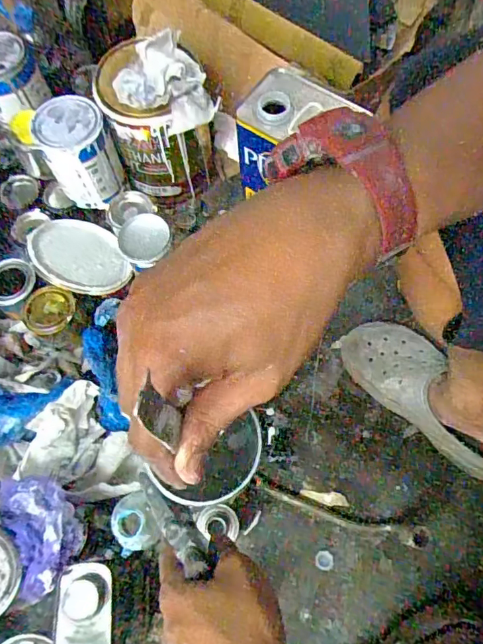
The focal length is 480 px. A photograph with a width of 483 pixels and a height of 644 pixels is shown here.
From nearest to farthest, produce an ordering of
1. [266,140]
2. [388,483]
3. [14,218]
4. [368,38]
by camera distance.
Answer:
[266,140], [388,483], [14,218], [368,38]

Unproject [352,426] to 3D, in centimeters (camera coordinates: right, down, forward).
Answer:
(16.8, 15.9, 73.0)

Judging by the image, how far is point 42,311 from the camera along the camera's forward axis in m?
0.664

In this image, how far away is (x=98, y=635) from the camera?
48.5 cm

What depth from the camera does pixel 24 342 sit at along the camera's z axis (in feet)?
2.262

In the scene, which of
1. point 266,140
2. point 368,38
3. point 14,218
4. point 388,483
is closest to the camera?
point 266,140

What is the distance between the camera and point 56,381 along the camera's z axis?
67.4 cm

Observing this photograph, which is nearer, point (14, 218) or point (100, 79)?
point (100, 79)

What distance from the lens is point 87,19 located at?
0.811 m

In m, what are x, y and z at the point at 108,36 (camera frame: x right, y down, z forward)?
(-0.232, -0.499, 0.843)

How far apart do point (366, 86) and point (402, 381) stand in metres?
0.459

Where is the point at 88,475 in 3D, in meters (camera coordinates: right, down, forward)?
(-0.213, 0.213, 0.669)

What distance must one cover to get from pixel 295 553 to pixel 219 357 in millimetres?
565

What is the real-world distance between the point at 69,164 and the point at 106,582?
54.7 centimetres

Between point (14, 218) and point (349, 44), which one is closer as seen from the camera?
point (14, 218)

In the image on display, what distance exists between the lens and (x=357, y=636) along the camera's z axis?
0.627 meters

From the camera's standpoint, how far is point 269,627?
0.277 m

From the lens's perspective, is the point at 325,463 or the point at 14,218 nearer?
the point at 325,463

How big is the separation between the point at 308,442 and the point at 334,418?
0.054 m

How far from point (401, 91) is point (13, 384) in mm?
733

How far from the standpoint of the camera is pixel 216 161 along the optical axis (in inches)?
34.21

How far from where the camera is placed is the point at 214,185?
880 mm

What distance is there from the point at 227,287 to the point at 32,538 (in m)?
0.508
